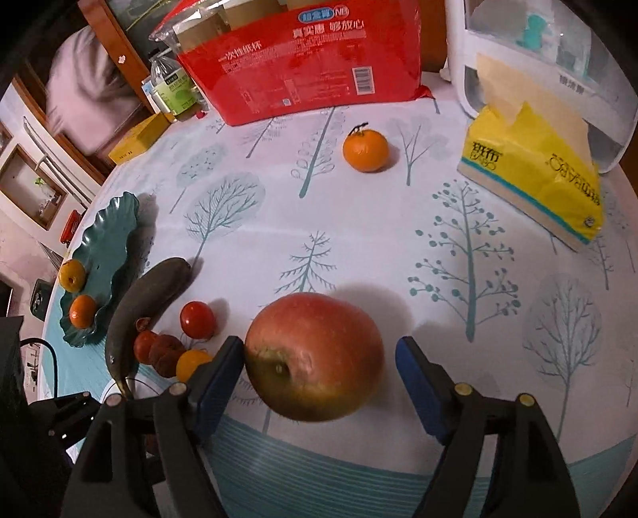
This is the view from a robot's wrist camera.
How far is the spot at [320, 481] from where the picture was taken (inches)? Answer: 4.4in.
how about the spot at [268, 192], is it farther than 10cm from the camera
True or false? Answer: True.
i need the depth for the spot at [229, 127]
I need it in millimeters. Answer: 306mm.
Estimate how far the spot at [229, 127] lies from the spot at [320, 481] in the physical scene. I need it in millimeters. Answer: 428mm.
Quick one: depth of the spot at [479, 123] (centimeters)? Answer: 13.3cm.
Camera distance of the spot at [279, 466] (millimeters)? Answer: 120mm.
